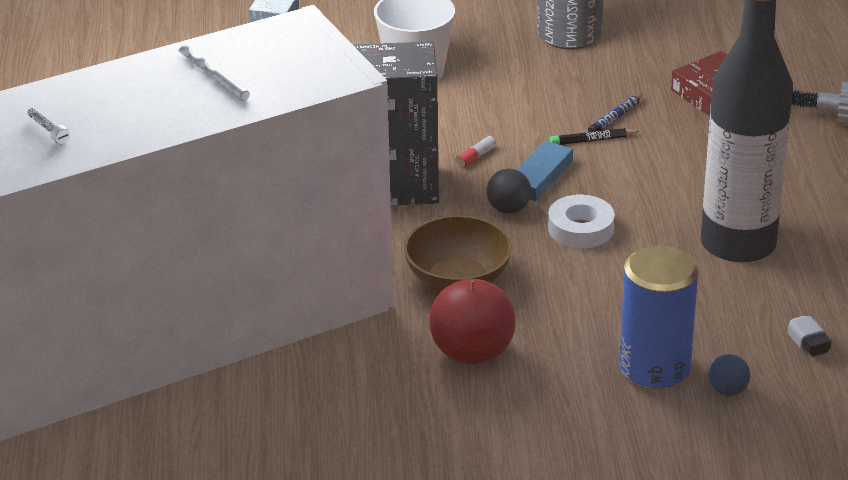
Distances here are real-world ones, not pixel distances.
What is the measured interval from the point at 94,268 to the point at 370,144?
275mm

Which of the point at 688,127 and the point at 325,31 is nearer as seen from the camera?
the point at 325,31

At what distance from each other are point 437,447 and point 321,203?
24.7 centimetres

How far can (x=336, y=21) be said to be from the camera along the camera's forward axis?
2513 mm

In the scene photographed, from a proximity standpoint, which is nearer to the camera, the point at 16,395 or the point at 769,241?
the point at 16,395

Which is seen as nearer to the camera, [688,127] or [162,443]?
[162,443]

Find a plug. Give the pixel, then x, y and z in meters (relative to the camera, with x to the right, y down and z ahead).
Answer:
[809, 335], at (0.360, 0.089, 2.007)

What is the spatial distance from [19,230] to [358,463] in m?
0.360

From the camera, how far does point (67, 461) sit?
190.6cm

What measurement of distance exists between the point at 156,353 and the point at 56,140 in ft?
0.769

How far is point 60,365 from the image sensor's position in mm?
1916

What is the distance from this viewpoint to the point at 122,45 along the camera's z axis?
2.476 meters

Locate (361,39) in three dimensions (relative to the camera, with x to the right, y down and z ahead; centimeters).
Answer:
(-7.2, -23.2, 248.0)

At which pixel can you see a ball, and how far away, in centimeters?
(508, 190), 216.9 centimeters

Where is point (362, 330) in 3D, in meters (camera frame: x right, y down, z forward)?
(-0.059, 0.086, 2.049)

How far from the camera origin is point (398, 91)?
6.991 feet

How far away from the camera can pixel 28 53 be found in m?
2.465

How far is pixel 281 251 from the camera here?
6.459 feet

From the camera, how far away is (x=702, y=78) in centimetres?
235.1
